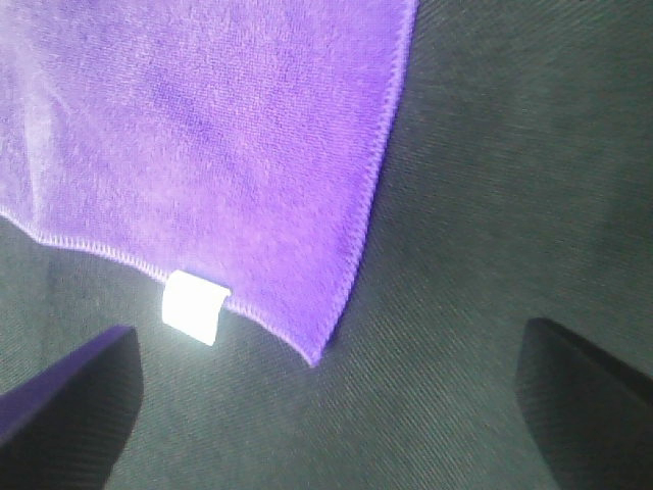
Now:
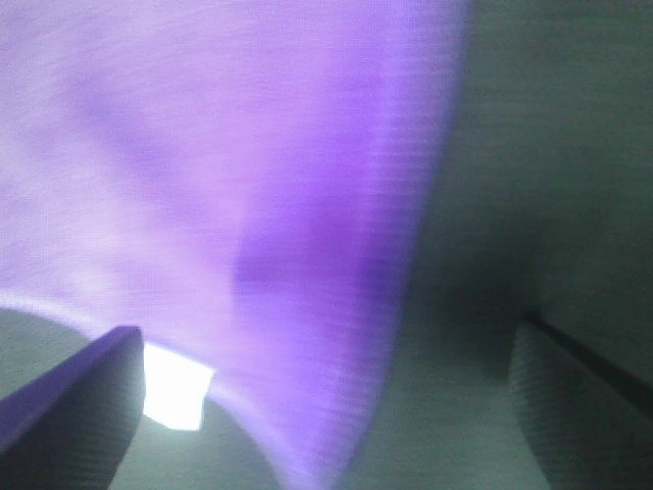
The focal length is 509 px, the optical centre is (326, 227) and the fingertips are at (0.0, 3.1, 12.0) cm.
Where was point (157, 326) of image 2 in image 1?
[192, 260]
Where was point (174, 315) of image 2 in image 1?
[205, 250]
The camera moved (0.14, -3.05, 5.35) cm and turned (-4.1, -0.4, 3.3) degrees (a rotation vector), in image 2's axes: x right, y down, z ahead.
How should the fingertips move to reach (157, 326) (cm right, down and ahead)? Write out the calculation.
Same point in image 1: (192, 260)
Lens distortion: small
With the camera's turn undone = (192, 260) rotated by (4.1, 0.4, -3.3) degrees = (197, 231)
Parallax in y = 231 − 326 = -95 px
Pixels from centre = 231 − 227 = 4 px
Depth = (focal length × move down − pixels from centre × move ahead) / parallax = (509 × (-3.05) − 4 × 5.35) / (-95) = (-1552.45 − 21.4) / (-95) = -1573.85 / (-95) = 16.6 cm
Right of the camera = (x − centre x) × depth / focal length = (157 − 326) × 16.6 / 509 = -5.5 cm
Down from the camera = (y − centre y) × depth / focal length = (326 − 227) × 16.6 / 509 = 3.2 cm
Offset = (right, down, depth) − fingertips = (-5.5, 3.2, 16.6) − (0.0, 3.1, 12.0) = (-5.5, 0.1, 4.6) cm
Would the fingertips close on that exact spot? no
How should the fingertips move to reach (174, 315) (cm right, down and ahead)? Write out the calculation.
Same point in image 1: (205, 250)
Lens distortion: small
With the camera's turn undone = (205, 250) rotated by (4.1, 0.4, -3.3) degrees = (209, 220)
Parallax in y = 220 − 315 = -95 px
Pixels from centre = 220 − 227 = -7 px
Depth = (focal length × move down − pixels from centre × move ahead) / parallax = (509 × (-3.05) − (-7) × 5.35) / (-95) = (-1552.45 − (-37.45)) / (-95) = -1515 / (-95) = 15.9 cm
Right of the camera = (x − centre x) × depth / focal length = (174 − 326) × 15.9 / 509 = -4.7 cm
Down from the camera = (y − centre y) × depth / focal length = (315 − 227) × 15.9 / 509 = 2.7 cm
Offset = (right, down, depth) − fingertips = (-4.7, 2.7, 15.9) − (0.0, 3.1, 12.0) = (-4.7, -0.4, 3.9) cm
Would the fingertips close on that exact spot? no
